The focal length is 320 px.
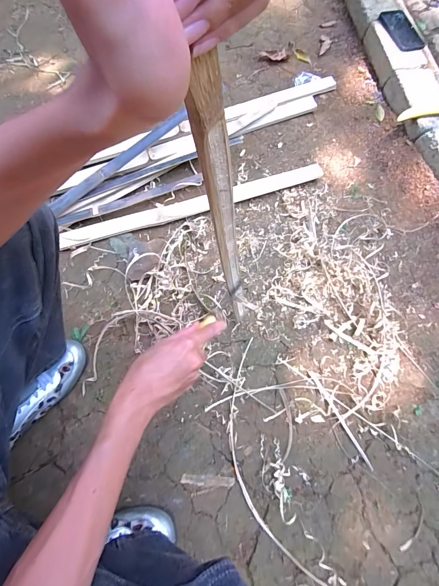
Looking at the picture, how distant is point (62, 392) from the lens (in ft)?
1.966

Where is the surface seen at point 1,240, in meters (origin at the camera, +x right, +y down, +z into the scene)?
(-0.156, -0.040, 0.225)

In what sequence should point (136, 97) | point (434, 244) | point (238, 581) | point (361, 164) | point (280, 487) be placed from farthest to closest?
point (361, 164)
point (434, 244)
point (280, 487)
point (238, 581)
point (136, 97)

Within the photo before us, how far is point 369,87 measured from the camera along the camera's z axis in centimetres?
87.4

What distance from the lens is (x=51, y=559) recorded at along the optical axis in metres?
0.311

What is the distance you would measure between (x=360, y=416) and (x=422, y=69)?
91.1 centimetres

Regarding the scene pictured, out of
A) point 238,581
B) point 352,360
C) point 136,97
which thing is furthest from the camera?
point 352,360

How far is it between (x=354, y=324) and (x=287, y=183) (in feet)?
1.154

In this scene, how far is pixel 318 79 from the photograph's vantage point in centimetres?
87.1

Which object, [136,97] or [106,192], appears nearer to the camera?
[136,97]

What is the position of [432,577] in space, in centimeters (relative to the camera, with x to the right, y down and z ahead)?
(33.6, 43.8, 58.6)

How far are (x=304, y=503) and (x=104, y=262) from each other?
582 mm

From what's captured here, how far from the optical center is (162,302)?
0.677 meters

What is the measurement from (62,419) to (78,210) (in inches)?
16.39

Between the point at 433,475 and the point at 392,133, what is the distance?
768 millimetres

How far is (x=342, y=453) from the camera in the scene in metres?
0.625

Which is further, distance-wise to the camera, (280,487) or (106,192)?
(106,192)

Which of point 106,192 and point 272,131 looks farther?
point 272,131

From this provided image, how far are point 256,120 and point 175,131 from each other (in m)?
0.220

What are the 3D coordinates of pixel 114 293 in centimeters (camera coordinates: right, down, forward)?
(-22.2, -0.6, 68.4)

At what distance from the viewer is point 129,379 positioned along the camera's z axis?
1.287 feet

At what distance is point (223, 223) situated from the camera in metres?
0.285

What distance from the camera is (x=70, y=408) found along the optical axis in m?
0.624
